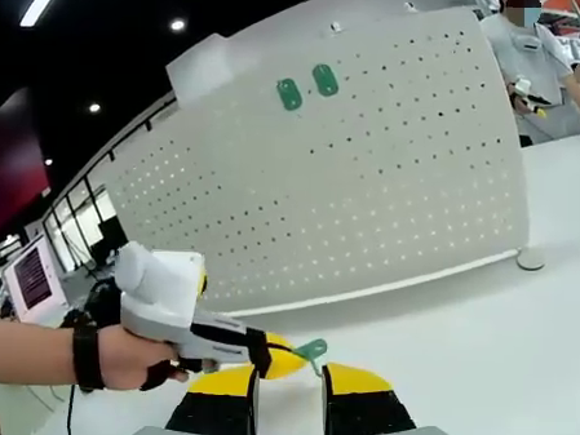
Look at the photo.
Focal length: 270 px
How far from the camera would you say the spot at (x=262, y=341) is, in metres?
Around 0.256 metres.

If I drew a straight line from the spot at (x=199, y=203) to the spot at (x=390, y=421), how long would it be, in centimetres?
They're about 42.1 centimetres apart.

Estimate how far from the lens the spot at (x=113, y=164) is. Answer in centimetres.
About 45.7 centimetres.

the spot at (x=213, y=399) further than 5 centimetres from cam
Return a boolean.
true

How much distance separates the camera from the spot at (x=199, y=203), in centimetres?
It's about 43.2 centimetres away.

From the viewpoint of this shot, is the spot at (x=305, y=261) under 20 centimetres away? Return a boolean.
false

